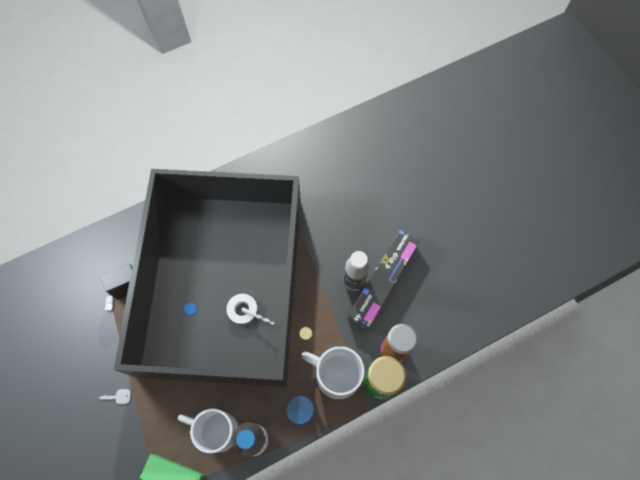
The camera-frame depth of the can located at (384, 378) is 0.975 meters.
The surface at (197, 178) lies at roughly 1.129 meters from the camera.
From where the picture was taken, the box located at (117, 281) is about 1.091 meters away.
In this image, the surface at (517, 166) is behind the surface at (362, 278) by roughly 0.180 meters.
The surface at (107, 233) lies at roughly 1.202 meters from the camera.
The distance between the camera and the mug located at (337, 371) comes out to 1.093 meters.
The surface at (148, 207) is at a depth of 1.090 meters.
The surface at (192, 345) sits 1.112 meters from the camera.
